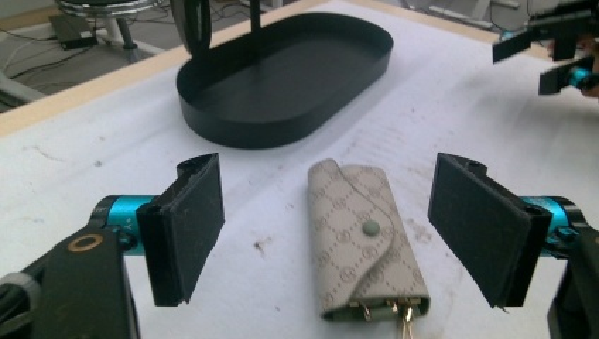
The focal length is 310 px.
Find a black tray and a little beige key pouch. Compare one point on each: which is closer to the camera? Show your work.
Black tray: pixel (283, 78), depth ≈ 36.2 cm
Little beige key pouch: pixel (363, 239), depth ≈ 18.1 cm
Comparison: 18.1 < 36.2
Closer: little beige key pouch
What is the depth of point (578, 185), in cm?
26.8
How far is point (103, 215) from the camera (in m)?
0.077
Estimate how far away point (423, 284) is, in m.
0.174
